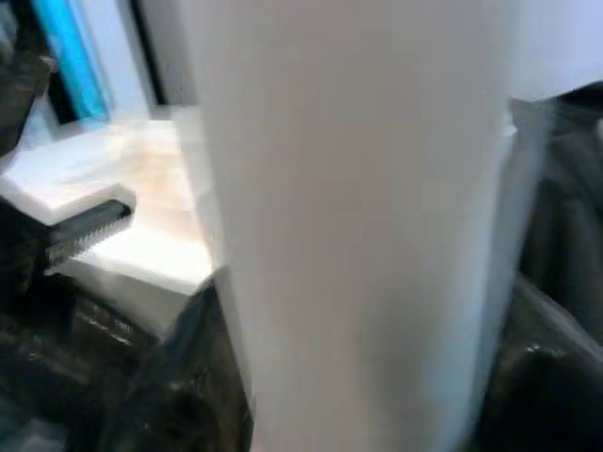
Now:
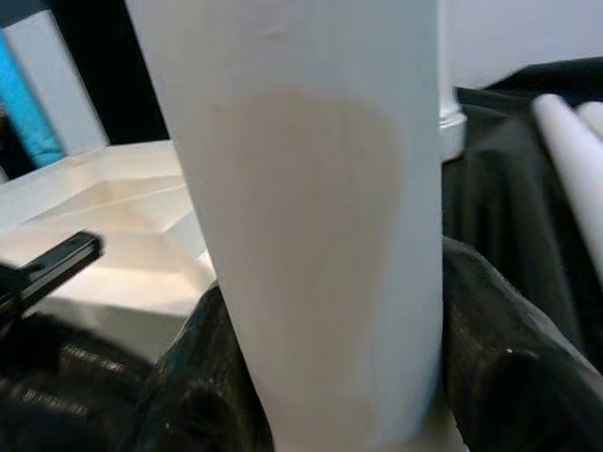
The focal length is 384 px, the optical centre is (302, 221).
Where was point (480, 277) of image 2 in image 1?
on the gripper
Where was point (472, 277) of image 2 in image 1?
on the gripper
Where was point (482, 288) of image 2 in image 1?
on the gripper
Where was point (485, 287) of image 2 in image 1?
on the gripper
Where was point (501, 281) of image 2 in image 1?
on the gripper
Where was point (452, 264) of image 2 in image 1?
on the gripper
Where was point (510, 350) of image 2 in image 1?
on the gripper
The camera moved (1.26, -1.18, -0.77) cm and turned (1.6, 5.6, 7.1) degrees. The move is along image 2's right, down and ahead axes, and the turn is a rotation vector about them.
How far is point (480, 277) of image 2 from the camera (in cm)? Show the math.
Match in image 1: it moves with the camera, so can't triangulate
Depth by eye ≈ 6.6 cm
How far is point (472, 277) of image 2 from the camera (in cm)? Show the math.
Match in image 1: it moves with the camera, so can't triangulate
Depth by eye ≈ 6.6 cm
